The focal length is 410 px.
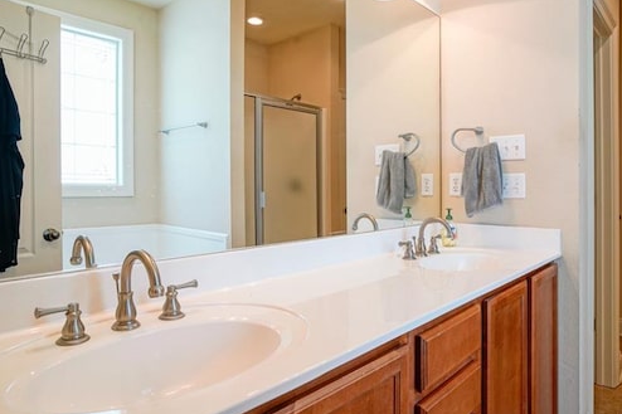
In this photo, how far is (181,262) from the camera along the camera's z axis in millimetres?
1100

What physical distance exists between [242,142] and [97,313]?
64 centimetres

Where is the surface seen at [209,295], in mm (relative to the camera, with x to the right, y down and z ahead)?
(-272, 236, 1125)

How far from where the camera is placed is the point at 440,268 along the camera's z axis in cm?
178

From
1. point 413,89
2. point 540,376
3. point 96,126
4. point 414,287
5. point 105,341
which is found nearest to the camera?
point 105,341

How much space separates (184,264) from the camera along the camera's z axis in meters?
1.10

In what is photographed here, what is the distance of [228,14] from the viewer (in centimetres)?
127

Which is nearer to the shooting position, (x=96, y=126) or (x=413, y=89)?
(x=96, y=126)

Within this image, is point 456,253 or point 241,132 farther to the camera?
point 456,253

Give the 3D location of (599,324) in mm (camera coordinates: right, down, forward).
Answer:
(1671, 673, 2349)

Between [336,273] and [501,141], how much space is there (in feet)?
3.64

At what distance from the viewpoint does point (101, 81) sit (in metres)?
1.01

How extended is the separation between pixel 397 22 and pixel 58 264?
68.7 inches

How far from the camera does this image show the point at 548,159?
5.86 ft

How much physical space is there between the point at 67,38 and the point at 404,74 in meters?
1.52

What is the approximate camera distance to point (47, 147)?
3.04ft

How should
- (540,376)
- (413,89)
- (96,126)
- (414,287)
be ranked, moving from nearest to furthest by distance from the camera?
(96,126) → (414,287) → (540,376) → (413,89)

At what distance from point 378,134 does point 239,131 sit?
810 millimetres

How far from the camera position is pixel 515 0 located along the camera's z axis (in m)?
1.84

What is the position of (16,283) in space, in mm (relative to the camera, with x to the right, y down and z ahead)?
(-597, 154, 858)

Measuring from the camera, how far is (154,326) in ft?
2.91

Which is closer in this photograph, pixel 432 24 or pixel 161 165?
pixel 161 165

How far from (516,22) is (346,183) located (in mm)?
1116
